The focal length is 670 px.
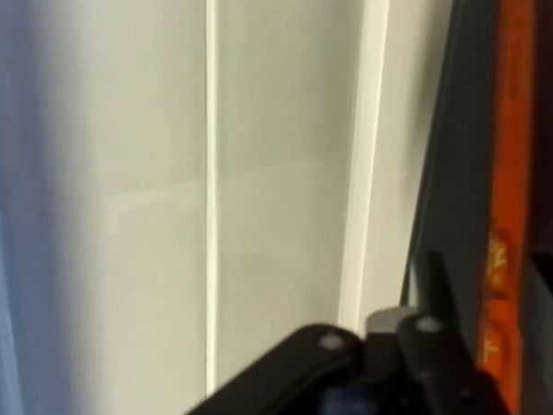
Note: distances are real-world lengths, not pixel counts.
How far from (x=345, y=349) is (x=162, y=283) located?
254 mm

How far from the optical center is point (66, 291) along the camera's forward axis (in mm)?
326

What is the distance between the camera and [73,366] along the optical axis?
0.340m

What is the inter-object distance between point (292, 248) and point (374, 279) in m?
0.084

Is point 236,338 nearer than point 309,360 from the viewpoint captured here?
No

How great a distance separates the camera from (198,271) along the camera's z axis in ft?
1.221

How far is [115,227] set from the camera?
1.090 feet

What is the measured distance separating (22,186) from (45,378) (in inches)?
3.82

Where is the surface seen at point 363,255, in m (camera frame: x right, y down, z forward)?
(0.061, 0.034, 0.461)

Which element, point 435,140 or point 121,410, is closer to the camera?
point 435,140

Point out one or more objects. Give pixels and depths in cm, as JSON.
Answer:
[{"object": "tiled wall", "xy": [281, 124], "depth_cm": 37.8}]

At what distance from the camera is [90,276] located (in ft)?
1.088

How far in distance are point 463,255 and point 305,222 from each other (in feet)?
0.676

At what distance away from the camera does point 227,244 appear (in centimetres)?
38.0

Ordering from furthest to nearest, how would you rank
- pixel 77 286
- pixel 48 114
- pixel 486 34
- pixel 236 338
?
1. pixel 236 338
2. pixel 77 286
3. pixel 48 114
4. pixel 486 34

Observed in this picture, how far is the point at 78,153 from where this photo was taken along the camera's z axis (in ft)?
1.014

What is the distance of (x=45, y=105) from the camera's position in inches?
11.57

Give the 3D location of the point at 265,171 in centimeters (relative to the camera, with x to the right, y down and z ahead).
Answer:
(-0.5, -2.1, 38.2)
